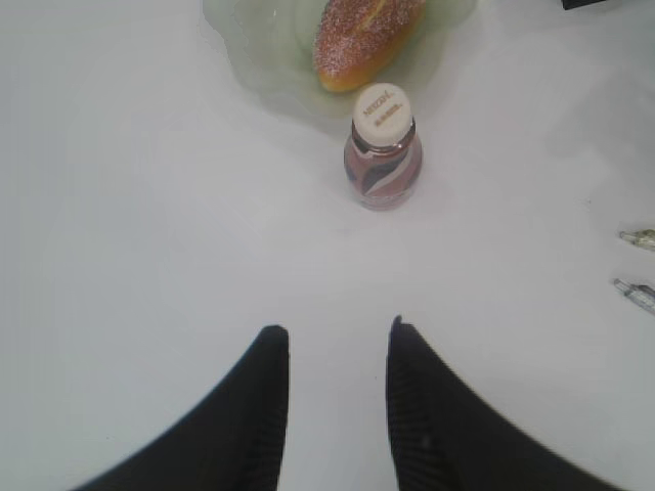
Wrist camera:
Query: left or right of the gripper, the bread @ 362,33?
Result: Right, I think.
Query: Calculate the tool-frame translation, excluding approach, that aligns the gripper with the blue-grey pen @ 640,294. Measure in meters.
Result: Move the gripper 0.239 meters to the right and 0.117 meters down.
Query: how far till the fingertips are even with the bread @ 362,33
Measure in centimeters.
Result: About 31.3 centimeters.
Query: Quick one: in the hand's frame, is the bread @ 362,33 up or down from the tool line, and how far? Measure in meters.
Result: The up/down move of the end effector in its own frame that lines it up with the bread @ 362,33 is 0.073 meters up.
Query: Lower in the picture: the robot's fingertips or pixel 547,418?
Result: In the picture, pixel 547,418 appears lower than the robot's fingertips.
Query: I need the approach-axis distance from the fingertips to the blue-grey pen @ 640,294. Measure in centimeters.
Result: Close to 25.2 centimeters.
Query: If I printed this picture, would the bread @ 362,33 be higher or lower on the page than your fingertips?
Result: In the picture, the bread @ 362,33 appears higher than the fingertips.
